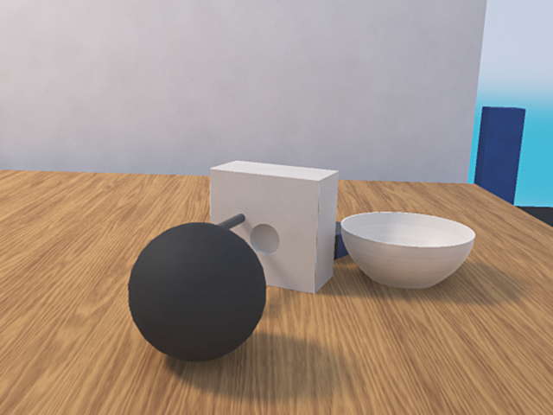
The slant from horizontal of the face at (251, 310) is 89 degrees.
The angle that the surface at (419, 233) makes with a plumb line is 23 degrees.
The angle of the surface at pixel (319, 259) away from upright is 0 degrees.
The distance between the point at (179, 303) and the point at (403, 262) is 188 millimeters.
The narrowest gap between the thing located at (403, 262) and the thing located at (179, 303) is 112 millimeters.
